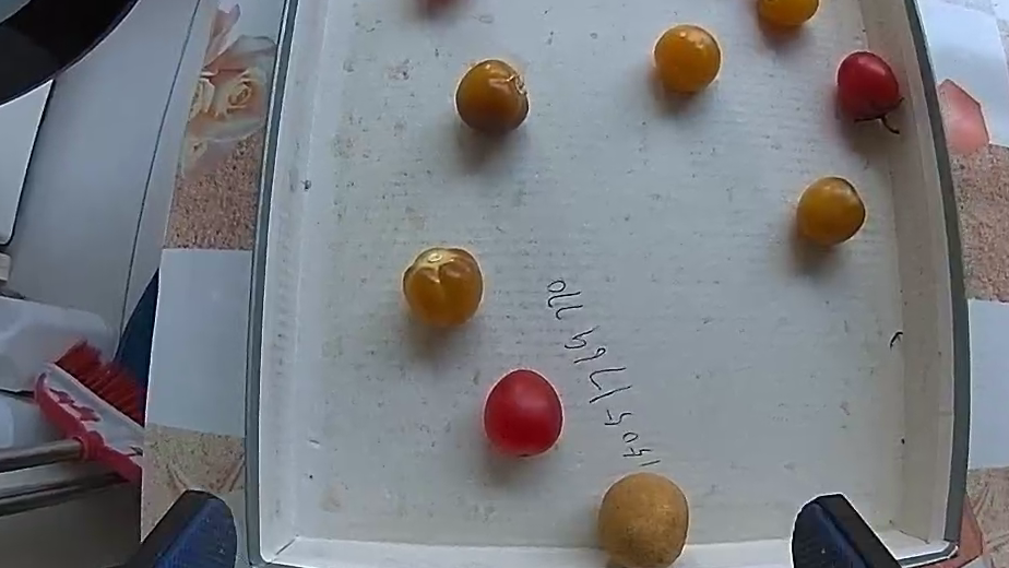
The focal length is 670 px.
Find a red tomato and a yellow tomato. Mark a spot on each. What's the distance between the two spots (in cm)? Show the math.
Red tomato: at (522, 412), depth ≈ 18.3 cm
Yellow tomato: at (442, 286), depth ≈ 18.6 cm
Offset in the image plane ≈ 4.1 cm
Depth offset = 18.6 − 18.3 = 0.3 cm
Distance = √(offset in the image plane² + depth offset²) = √(4.1² + 0.3²) = 4.1 cm
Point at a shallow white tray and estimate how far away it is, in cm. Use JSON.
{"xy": [910, 169], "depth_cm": 19.7}
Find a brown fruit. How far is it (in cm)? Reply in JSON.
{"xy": [644, 521], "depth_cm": 17.1}
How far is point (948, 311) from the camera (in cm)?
17.6
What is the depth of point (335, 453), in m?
0.202
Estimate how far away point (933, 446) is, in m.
0.180
